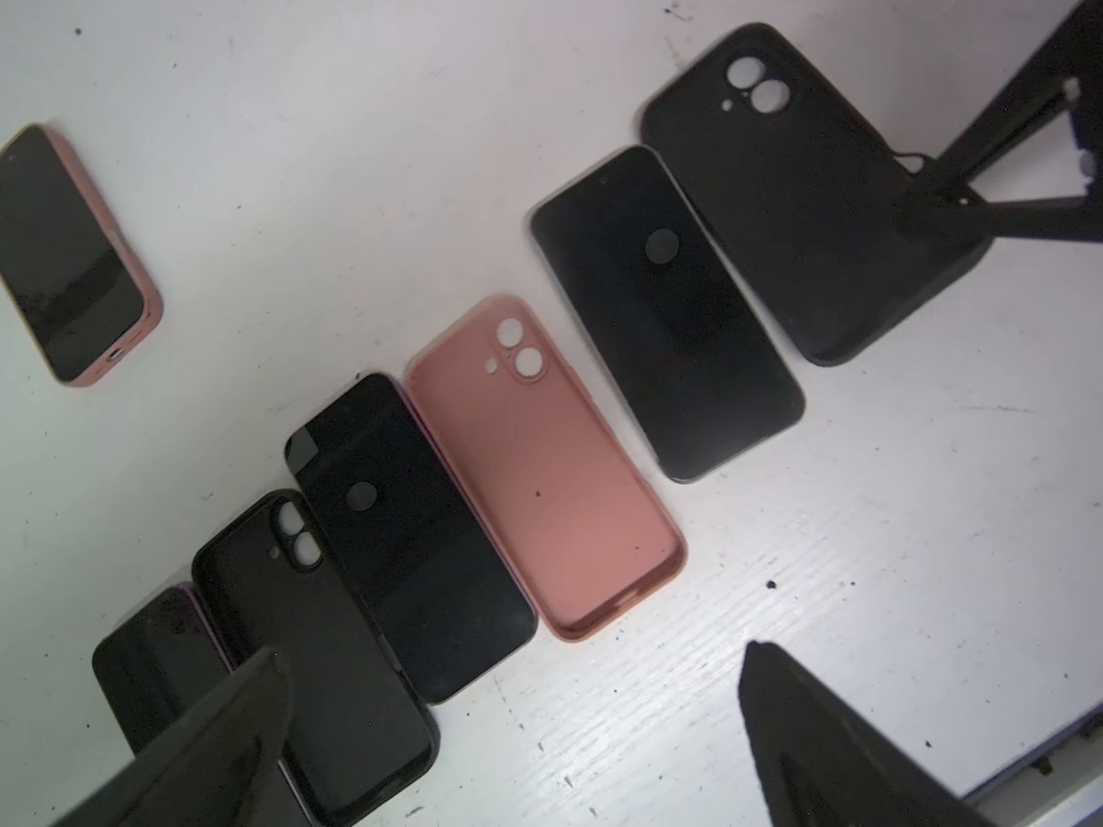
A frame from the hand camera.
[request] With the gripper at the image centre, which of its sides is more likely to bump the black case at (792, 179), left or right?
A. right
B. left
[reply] A. right
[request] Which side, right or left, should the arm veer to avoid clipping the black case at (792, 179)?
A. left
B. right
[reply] A. left
